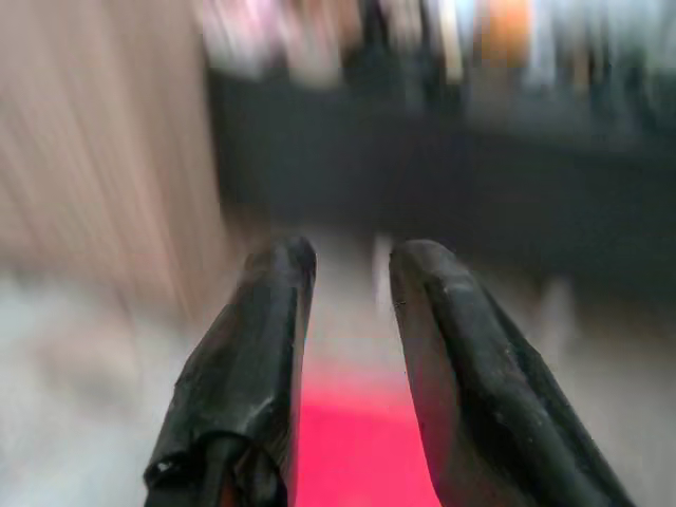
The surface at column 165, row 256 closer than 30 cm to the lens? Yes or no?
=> No.
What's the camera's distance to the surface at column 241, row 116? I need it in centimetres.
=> 76.9 cm.
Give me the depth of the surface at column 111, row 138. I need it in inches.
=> 25.0 in.
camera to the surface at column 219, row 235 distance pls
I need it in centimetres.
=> 90.8 cm.
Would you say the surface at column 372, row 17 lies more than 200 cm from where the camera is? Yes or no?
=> No.
